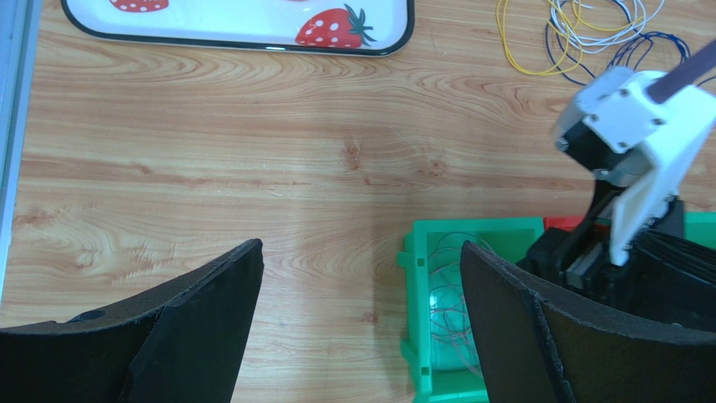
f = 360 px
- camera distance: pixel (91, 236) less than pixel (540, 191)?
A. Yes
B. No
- A
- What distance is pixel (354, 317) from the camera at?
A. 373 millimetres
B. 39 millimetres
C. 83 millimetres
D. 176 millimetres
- A
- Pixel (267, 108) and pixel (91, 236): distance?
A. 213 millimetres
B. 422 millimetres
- A
